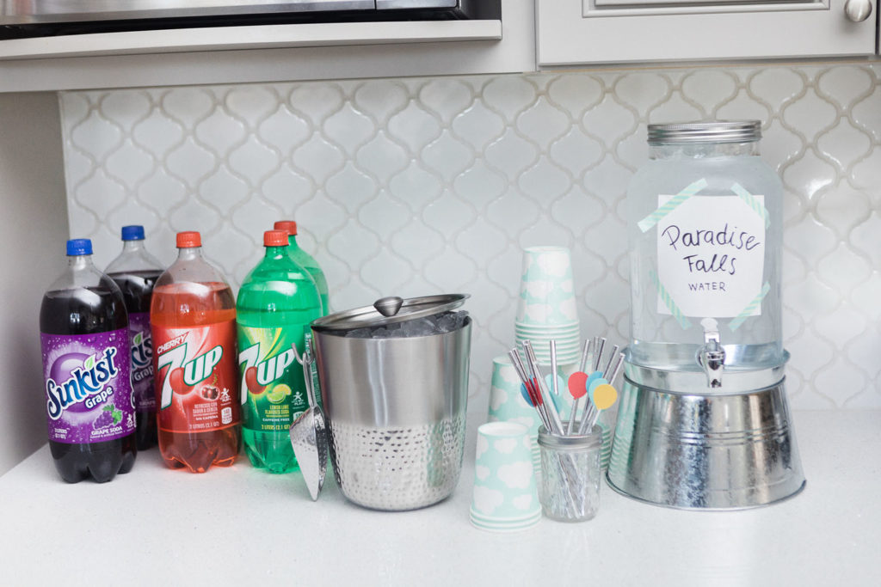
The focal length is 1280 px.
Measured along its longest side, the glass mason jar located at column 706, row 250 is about 1 ft.
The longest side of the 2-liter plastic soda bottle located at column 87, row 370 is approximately 1 ft.
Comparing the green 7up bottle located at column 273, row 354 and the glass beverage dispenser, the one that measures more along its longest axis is the glass beverage dispenser.
